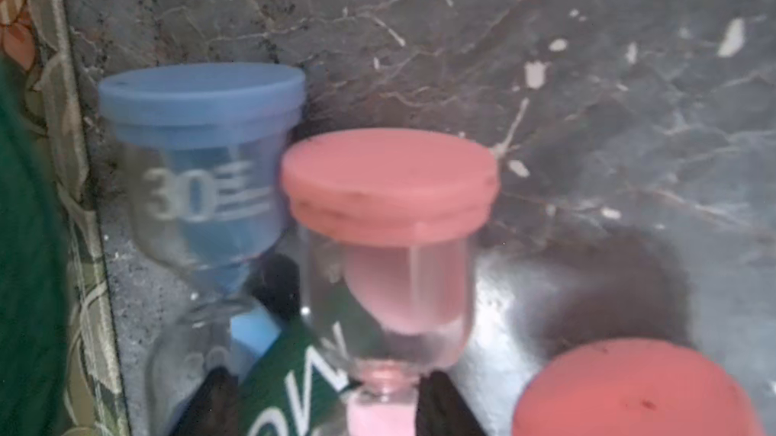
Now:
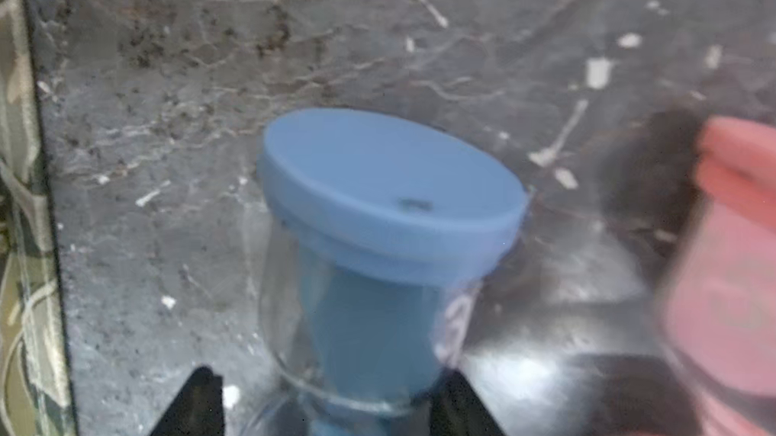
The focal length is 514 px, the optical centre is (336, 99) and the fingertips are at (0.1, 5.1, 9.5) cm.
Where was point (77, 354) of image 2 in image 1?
[124, 349]
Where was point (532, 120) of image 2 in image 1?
[485, 120]
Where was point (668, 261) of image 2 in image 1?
[614, 236]
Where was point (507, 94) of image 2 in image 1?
[460, 98]
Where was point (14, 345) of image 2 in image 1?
[74, 342]
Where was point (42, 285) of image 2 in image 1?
[94, 287]
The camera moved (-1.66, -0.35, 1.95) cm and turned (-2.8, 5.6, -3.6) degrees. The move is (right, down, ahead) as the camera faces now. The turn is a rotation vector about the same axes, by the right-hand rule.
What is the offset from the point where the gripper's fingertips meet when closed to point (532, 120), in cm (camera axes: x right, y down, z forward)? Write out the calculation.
Match in image 1: (485, 120)
Lens distortion: small
With the camera's turn undone = (485, 120) rotated by (2.8, -5.6, 3.6) degrees = (431, 102)
Disparity in x = 431 - 532 = -101 px
Pixels from centre = 431 - 336 = 95 px
Depth = (focal length * move right - pixels from centre * move ahead) / disparity = (514 * (-1.66) - 95 * 1.95) / (-101) = (-853.24 - 185.25) / (-101) = -1038.49 / (-101) = 10.3 cm
Right of the camera = (x - centre x) * depth / focal length = (532 - 336) * 10.3 / 514 = 3.9 cm
Down from the camera = (y - centre y) * depth / focal length = (120 - 99) * 10.3 / 514 = 0.4 cm
From the fingertips = (right, down, depth) - fingertips = (3.9, 0.4, 10.3) - (0.1, 5.1, 9.5) = (3.8, -4.7, 0.8) cm
Between the fingers? no
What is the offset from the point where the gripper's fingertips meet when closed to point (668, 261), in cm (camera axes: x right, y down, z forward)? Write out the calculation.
Match in image 1: (614, 236)
Lens distortion: small
With the camera's turn undone = (614, 236) rotated by (2.8, -5.6, 3.6) degrees = (542, 219)
Disparity in x = 542 - 668 = -126 px
Pixels from centre = 542 - 336 = 206 px
Depth = (focal length * move right - pixels from centre * move ahead) / disparity = (514 * (-1.66) - 206 * 1.95) / (-126) = (-853.24 - 401.7) / (-126) = -1254.94 / (-126) = 10.0 cm
Right of the camera ≈ 6.5 cm
Down from the camera ≈ 3.0 cm
From the fingertips = (right, down, depth) - fingertips = (6.5, 3.0, 10.0) - (0.1, 5.1, 9.5) = (6.4, -2.1, 0.5) cm
Between the fingers? no
